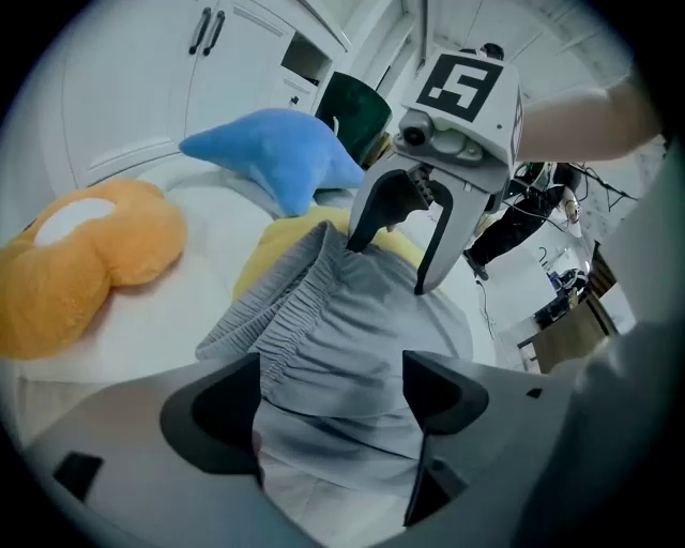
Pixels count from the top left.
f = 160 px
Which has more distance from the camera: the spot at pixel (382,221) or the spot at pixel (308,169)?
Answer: spot at pixel (308,169)
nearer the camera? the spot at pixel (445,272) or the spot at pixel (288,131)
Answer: spot at pixel (445,272)
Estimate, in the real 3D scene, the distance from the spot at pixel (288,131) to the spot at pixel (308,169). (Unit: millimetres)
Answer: 78
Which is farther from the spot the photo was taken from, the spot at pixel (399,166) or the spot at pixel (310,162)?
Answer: spot at pixel (310,162)
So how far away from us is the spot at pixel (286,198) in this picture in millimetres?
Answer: 226
